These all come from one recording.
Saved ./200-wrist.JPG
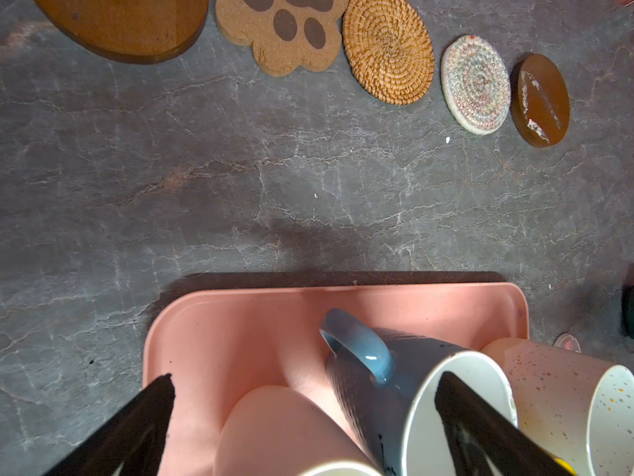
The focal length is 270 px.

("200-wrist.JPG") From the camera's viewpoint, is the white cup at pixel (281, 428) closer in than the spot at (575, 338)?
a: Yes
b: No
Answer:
a
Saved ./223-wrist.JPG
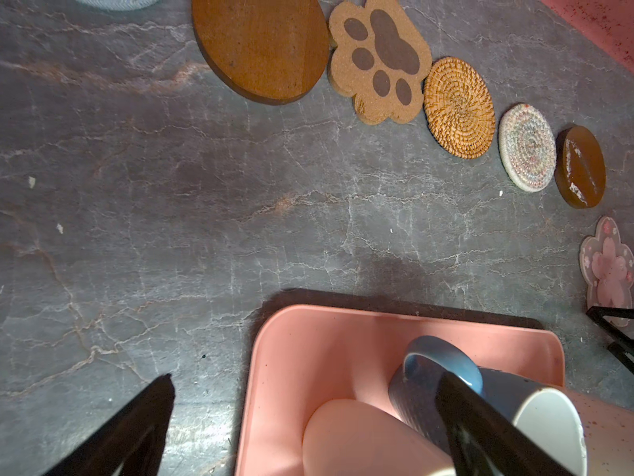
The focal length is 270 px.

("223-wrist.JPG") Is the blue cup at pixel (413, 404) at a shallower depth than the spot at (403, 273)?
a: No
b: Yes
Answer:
b
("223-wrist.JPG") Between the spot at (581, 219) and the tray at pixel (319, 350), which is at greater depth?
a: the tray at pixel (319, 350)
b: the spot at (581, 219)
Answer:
b
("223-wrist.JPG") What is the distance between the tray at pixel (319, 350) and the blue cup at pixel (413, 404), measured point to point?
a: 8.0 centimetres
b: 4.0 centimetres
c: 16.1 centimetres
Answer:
a
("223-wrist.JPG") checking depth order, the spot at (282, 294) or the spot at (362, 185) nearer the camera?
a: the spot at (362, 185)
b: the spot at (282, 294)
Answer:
b
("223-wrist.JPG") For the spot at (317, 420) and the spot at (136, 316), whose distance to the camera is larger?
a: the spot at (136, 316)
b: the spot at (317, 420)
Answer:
b
